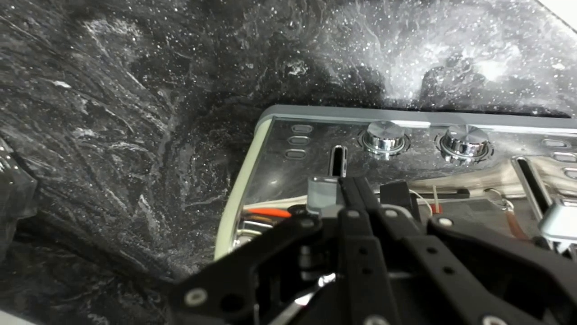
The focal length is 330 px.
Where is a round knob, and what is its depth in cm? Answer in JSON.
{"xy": [383, 138], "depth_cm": 24.4}
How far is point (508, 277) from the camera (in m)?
0.101
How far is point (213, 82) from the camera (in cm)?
30.3
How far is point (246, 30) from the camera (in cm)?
27.0
